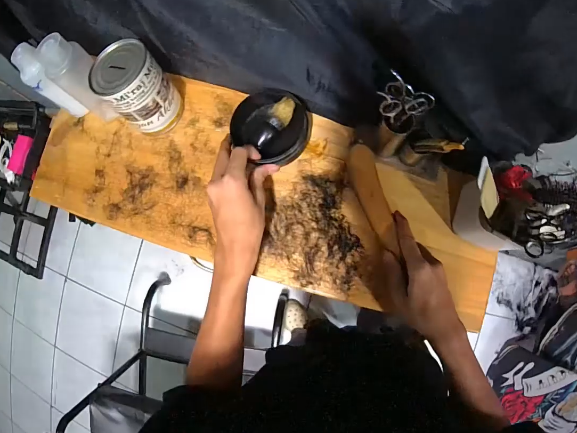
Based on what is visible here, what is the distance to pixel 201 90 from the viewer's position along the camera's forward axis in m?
0.469

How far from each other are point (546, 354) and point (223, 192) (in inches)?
53.11

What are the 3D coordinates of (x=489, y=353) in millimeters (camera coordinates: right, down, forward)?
(917, 612, 1181)

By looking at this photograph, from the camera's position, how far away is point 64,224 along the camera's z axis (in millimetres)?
1383

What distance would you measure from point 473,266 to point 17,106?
4.410 feet

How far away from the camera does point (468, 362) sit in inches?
12.17

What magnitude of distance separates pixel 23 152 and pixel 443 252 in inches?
45.00

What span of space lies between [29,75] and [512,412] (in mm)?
1673

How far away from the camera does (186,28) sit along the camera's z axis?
0.324 metres

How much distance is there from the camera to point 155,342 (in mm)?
1262

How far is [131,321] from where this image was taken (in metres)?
1.306

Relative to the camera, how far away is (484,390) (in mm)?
299

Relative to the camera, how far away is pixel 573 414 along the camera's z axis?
0.594 m

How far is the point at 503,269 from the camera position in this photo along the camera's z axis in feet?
4.052

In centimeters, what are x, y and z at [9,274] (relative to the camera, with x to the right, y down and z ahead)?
(-160.5, 31.9, 134.6)

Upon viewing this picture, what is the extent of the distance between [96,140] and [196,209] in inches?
8.84

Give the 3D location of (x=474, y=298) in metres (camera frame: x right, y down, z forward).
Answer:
(0.265, 0.114, 0.401)
